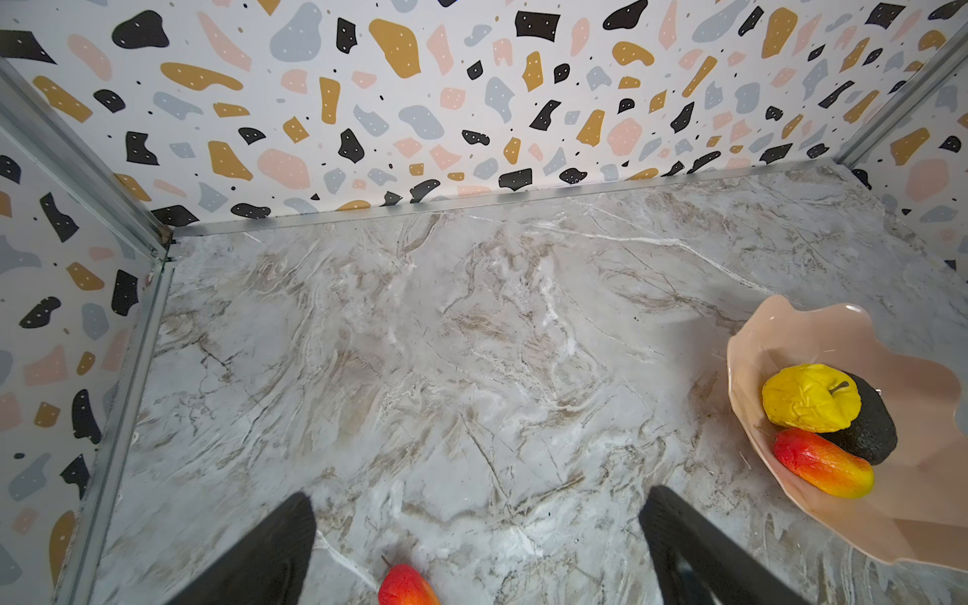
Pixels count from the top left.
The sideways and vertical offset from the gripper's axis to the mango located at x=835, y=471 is 338 mm to the right and 174 mm down.
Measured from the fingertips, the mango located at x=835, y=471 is 411 mm away.
